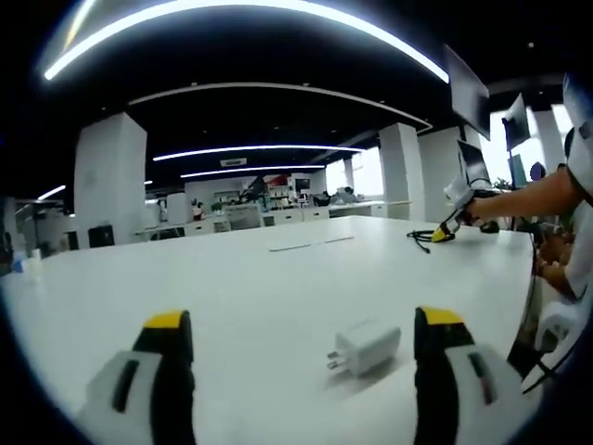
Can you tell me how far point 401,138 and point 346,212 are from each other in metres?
2.366

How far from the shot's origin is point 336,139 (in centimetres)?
524.3

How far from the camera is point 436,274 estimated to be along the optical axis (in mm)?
278

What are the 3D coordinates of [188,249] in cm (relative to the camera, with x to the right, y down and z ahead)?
(-44.6, 11.2, 68.7)

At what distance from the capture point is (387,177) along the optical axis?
4.502m

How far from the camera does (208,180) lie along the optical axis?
5468 mm

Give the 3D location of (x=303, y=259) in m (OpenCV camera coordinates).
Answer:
(0.009, 0.093, 0.484)

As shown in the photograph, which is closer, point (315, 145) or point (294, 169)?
point (315, 145)

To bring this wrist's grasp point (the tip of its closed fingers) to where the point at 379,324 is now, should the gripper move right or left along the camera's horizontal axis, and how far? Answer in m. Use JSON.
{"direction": "right", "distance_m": 0.071}

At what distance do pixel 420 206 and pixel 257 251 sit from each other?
15.251 ft

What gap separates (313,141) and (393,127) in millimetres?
2291

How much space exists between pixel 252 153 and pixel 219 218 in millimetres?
3618

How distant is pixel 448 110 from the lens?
2.964 m

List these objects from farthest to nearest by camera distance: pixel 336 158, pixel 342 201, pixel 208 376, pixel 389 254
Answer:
1. pixel 336 158
2. pixel 342 201
3. pixel 389 254
4. pixel 208 376

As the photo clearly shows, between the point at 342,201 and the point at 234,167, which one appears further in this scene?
the point at 234,167

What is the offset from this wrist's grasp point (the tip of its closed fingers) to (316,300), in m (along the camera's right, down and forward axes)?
(0.027, 0.066, 0.146)

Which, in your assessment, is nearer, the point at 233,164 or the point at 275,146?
the point at 275,146

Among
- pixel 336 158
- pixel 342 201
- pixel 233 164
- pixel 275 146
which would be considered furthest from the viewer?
pixel 336 158

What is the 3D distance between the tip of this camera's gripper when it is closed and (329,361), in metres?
0.087

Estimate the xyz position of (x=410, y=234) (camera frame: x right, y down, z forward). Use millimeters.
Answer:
(382, 42, 595)

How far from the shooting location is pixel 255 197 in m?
5.991

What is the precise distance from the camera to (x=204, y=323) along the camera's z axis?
0.213 metres

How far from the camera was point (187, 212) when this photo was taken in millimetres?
2304

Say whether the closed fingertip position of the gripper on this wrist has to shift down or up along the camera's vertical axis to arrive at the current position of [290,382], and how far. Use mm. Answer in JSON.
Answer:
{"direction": "down", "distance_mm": 84}

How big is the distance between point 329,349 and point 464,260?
353 mm

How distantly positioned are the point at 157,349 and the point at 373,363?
150mm

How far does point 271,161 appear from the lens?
19.231ft
